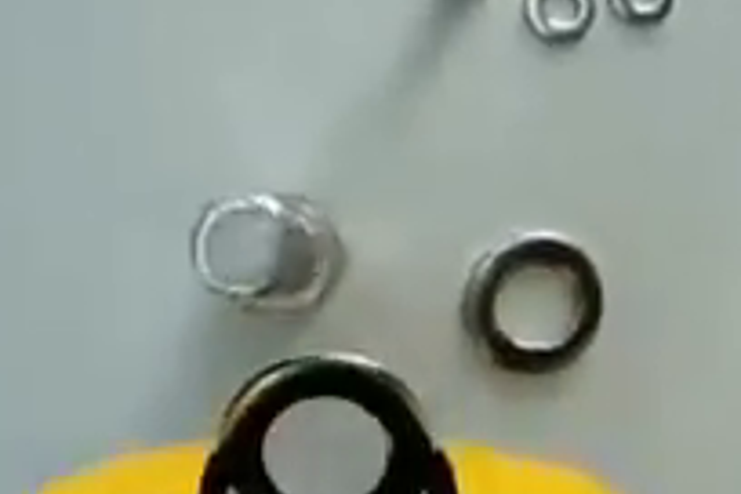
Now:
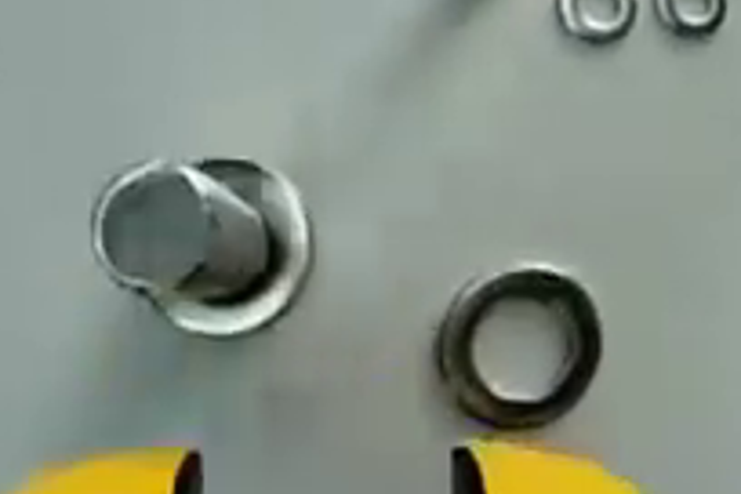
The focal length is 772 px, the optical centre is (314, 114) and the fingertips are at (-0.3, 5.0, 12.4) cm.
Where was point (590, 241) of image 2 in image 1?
[584, 207]
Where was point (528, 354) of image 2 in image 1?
[543, 308]
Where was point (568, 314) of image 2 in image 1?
[573, 274]
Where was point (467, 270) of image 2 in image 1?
[482, 242]
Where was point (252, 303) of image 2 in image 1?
[304, 288]
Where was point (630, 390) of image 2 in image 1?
[635, 337]
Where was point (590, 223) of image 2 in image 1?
[581, 193]
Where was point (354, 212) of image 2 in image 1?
[372, 213]
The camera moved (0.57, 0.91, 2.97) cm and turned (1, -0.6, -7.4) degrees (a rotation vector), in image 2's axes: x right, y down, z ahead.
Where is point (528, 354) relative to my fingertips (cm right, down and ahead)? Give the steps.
Same point in image 1: (543, 308)
Lens distortion: too large to triangulate
Depth ≈ 15.7 cm
Right of the camera ≈ 4.6 cm
Down from the camera ≈ 5.2 cm
Offset = (right, down, depth) - fingertips = (4.6, 5.2, 15.7) - (-0.3, 5.0, 12.4) = (4.9, 0.2, 3.3) cm
Is that point where the fingertips would close? no
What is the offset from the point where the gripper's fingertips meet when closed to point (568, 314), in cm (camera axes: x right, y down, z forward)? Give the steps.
Same point in image 1: (573, 274)
Lens distortion: too large to triangulate
Depth ≈ 15.7 cm
Right of the camera ≈ 5.5 cm
Down from the camera ≈ 4.3 cm
Offset = (right, down, depth) - fingertips = (5.5, 4.3, 15.7) - (-0.3, 5.0, 12.4) = (5.8, -0.7, 3.3) cm
Is that point where the fingertips would close? no
